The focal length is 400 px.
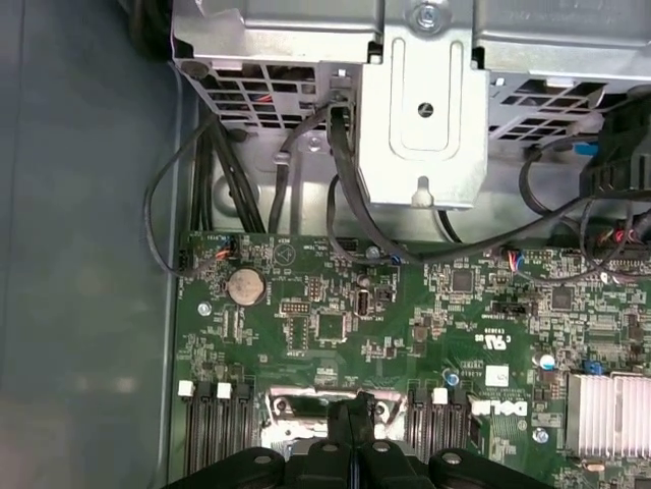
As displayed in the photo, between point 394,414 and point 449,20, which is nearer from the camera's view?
point 449,20

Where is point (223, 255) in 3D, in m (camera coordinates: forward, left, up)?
(0.213, 0.053, -0.003)

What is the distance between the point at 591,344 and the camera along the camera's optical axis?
231mm

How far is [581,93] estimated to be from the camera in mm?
170

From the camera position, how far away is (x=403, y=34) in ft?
0.495

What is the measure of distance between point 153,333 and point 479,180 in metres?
0.171

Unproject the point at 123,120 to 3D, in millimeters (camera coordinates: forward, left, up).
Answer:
(166, 83, 54)

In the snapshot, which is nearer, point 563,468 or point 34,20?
point 34,20

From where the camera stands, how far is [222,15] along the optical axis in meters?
0.152

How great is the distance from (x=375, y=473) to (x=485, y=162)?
0.371 ft

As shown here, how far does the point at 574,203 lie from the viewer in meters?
0.212

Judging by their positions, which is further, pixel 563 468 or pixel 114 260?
pixel 563 468

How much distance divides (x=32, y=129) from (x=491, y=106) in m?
0.182

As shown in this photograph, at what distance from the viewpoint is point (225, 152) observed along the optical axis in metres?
0.239

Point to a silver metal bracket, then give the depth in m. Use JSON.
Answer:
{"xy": [422, 102], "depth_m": 0.150}

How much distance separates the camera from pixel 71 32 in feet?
0.433

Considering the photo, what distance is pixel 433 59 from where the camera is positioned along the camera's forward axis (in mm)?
151

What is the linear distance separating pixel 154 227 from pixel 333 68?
0.379 ft
